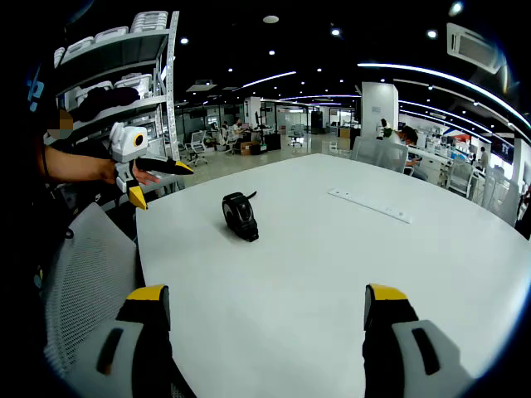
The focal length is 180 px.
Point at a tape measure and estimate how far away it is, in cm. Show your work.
Pixel: (239, 215)
Opposite edges: (238, 192), (241, 237)
Apparent size = √((241 − 238)² + (237 − 192)²) = 45 px
True size ≈ 9.5 cm
Distance from the camera = focal length × true size ÷ apparent size = 180 × 9.5 ÷ 45 = 38.0 cm
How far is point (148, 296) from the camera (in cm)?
7.8
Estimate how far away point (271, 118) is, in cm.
568.0
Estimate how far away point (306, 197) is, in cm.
54.2
